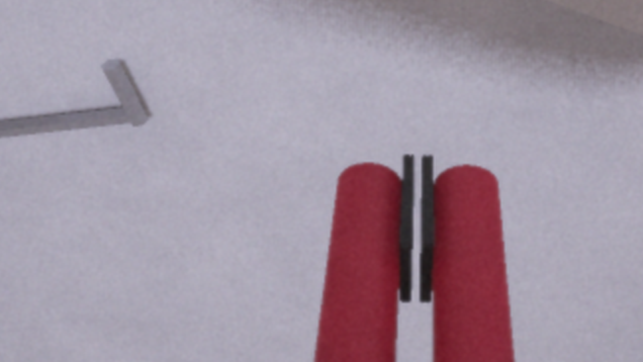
- Measure how far the hex key is from the gripper's fingertips.
- Measured at the fingertips, my distance to the hex key is 10.7 inches.
- How far are the fingers' ends from the spot at pixel (515, 333)?
- The spot at pixel (515, 333) is located 15.1 inches from the end effector's fingertips.
